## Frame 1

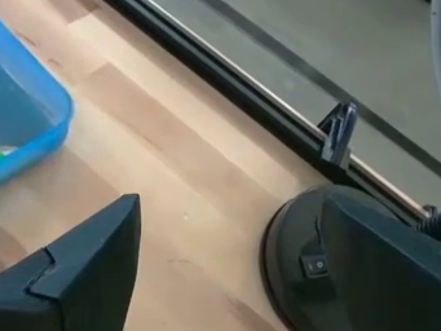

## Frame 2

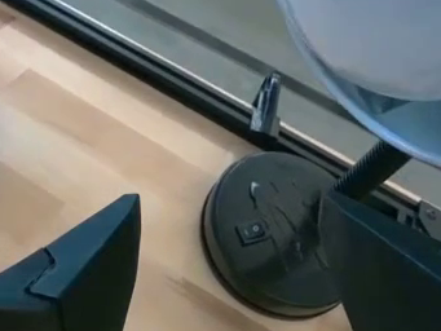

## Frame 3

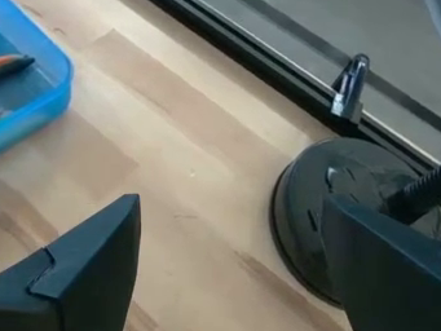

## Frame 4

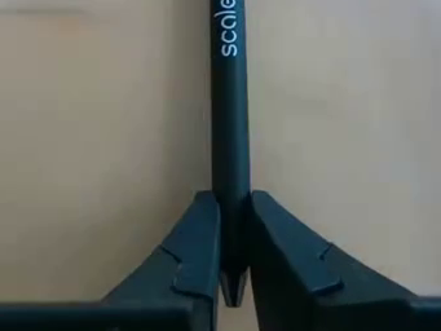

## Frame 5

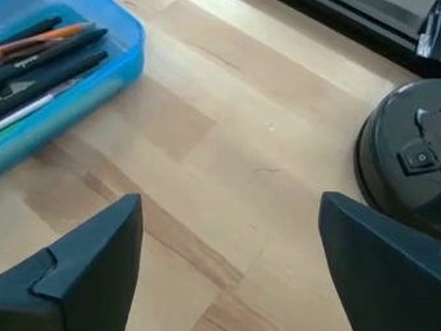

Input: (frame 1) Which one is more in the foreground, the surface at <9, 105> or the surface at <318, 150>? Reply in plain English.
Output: Of the surface at <9, 105> and the surface at <318, 150>, the camera is closer to the surface at <9, 105>.
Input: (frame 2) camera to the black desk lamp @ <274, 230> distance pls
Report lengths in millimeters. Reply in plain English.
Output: Judging by eye, the black desk lamp @ <274, 230> is 304 mm from the camera.
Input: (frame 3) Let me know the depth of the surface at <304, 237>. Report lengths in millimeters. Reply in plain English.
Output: The surface at <304, 237> is at a depth of 285 mm.
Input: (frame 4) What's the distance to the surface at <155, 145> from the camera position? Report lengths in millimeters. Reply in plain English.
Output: The distance between the lens and the surface at <155, 145> is 110 mm.
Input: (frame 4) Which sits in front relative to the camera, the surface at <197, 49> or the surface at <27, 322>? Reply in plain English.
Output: Comparing the surface at <197, 49> and the surface at <27, 322>, the smaller distance from the camera belongs to the surface at <27, 322>.
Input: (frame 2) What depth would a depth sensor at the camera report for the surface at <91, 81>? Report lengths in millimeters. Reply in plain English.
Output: Relative to the camera, the surface at <91, 81> sits at a depth of 375 mm.
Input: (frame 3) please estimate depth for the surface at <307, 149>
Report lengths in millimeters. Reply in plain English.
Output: The camera sees the surface at <307, 149> at a depth of 320 mm.
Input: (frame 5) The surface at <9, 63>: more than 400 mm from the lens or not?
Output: No.
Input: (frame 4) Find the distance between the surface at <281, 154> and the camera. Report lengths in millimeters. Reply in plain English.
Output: Seen from the camera, the surface at <281, 154> lies at a depth of 117 mm.
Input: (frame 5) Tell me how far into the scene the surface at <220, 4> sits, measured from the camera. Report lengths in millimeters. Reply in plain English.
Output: The photo places the surface at <220, 4> at a depth of 371 mm.
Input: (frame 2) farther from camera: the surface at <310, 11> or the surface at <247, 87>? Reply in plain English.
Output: Depth comparison of the surface at <310, 11> and the surface at <247, 87>: the farther is the surface at <247, 87>.
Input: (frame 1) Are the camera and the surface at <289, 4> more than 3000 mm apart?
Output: No.
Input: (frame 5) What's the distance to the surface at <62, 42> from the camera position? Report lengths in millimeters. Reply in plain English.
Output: The photo places the surface at <62, 42> at a depth of 326 mm.
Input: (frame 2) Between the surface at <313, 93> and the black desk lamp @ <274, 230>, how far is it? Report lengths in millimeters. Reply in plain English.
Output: A string stretched from the black desk lamp @ <274, 230> to the surface at <313, 93> would measure 1702 mm.
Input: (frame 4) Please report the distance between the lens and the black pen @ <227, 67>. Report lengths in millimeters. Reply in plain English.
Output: The black pen @ <227, 67> sits 104 mm from the camera.
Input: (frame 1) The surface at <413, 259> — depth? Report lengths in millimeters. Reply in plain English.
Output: Along the camera's viewing axis, the surface at <413, 259> is 73 mm out.
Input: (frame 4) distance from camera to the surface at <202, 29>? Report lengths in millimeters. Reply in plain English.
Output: Measured from the camera, the surface at <202, 29> is 117 mm away.
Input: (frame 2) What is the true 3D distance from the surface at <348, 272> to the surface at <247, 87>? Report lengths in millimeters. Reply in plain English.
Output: The actual distance between the surface at <348, 272> and the surface at <247, 87> is close to 1772 mm.
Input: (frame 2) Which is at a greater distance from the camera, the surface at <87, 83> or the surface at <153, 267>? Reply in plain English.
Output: Between the surface at <87, 83> and the surface at <153, 267>, the one lying at greater depth is the surface at <87, 83>.
